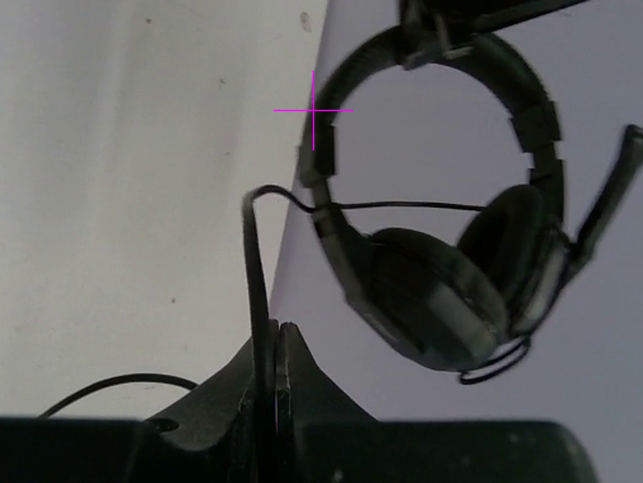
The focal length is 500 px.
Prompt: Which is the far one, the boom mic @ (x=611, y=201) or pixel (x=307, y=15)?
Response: Pixel (x=307, y=15).

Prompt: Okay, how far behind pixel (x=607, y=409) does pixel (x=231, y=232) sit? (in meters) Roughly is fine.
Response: 0.11m.

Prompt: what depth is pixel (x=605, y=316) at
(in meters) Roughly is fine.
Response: 0.60m.

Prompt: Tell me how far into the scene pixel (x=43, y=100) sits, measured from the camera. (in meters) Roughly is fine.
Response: 0.44m.

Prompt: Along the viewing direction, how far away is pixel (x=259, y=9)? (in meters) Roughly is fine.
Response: 0.68m.

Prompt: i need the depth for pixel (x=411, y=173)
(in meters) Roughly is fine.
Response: 0.74m.

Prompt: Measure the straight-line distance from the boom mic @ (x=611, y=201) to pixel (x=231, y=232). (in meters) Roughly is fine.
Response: 0.52m.

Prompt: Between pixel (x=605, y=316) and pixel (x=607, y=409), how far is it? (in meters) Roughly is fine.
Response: 0.11m.

